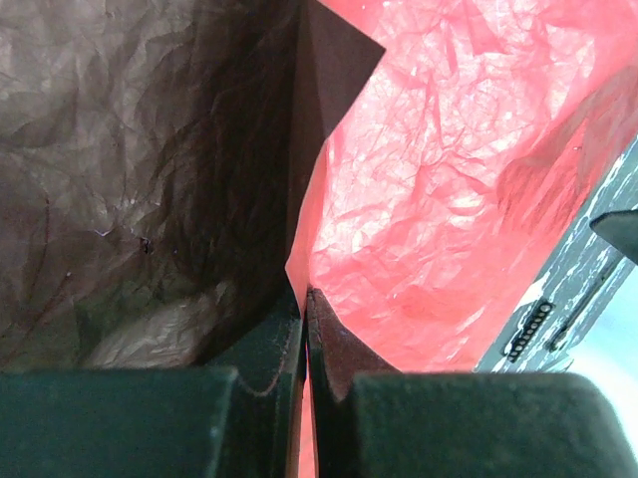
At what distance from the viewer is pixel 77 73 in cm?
9.5

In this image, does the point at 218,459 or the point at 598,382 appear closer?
the point at 218,459

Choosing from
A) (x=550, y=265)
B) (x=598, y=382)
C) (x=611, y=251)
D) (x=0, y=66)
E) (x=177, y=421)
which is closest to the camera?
(x=177, y=421)

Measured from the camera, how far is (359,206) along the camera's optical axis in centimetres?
15.3

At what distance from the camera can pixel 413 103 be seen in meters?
0.151

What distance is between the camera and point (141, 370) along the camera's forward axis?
3.3 centimetres

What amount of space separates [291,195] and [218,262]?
3.5 centimetres

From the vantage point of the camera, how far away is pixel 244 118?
0.127 m

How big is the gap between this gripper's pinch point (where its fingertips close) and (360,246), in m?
0.027

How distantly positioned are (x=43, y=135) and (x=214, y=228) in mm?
57

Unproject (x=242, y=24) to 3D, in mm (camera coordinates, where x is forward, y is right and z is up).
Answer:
(112, -20, 56)

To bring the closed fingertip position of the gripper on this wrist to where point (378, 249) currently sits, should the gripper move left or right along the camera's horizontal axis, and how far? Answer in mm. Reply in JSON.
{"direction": "right", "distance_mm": 27}

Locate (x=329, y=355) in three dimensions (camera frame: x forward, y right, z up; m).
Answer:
(0.086, 0.002, -0.023)

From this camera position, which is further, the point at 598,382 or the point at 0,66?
the point at 598,382

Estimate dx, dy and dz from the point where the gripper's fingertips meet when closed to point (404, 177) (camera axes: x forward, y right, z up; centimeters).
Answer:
(1.0, 3.6, 4.2)

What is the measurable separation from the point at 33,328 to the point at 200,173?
65mm

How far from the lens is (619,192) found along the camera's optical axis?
1.357ft

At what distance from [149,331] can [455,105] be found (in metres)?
0.135

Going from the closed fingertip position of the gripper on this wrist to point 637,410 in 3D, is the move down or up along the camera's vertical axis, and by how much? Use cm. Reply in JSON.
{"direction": "down", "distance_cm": 26.6}

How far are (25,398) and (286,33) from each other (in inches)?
4.52

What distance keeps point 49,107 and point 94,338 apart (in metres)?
0.073

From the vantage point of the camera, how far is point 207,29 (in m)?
0.108

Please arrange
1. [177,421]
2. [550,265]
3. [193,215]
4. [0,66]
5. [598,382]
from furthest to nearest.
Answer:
1. [598,382]
2. [550,265]
3. [193,215]
4. [0,66]
5. [177,421]

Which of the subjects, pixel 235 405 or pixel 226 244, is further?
pixel 226 244

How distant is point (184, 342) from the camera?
16.0 centimetres

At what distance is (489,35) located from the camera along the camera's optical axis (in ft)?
0.507

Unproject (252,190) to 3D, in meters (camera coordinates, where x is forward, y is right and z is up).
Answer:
(0.143, -0.022, 0.016)
